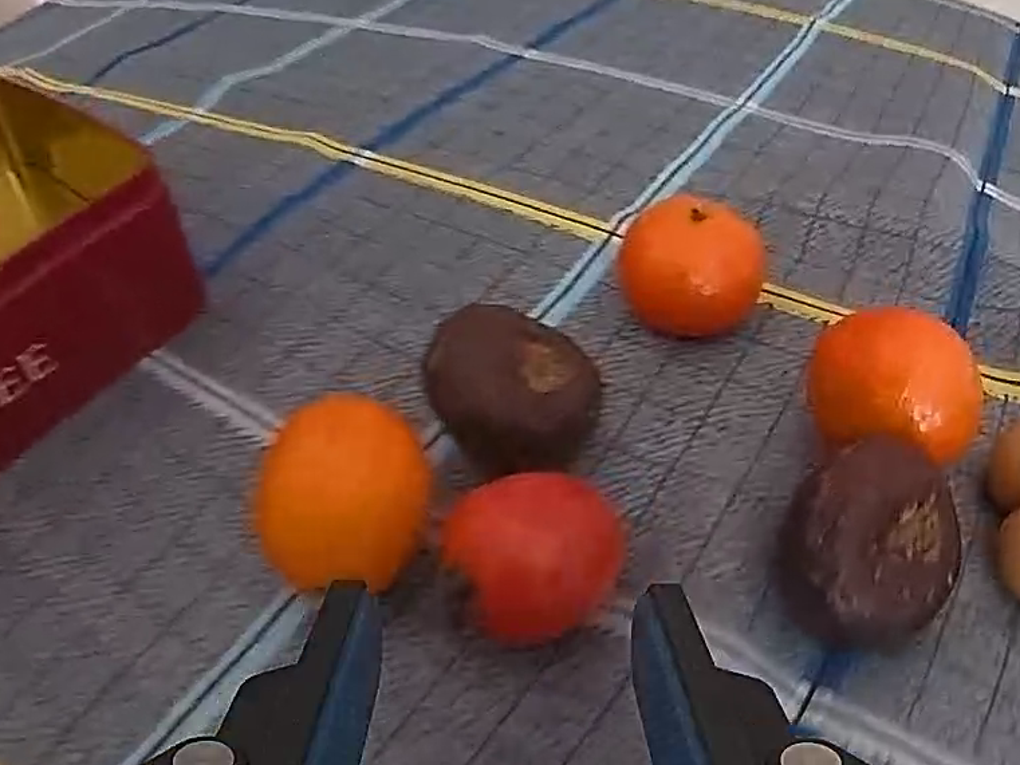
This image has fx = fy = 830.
If the image were flipped so that left becomes right, which side of the red tomato @ <531, 543> would the small orange @ <345, 470> be on, left or right?
right
Leave the leftmost of the two items and take the other. Which one gets taken, the small orange @ <345, 470> or the red tomato @ <531, 543>?
the red tomato
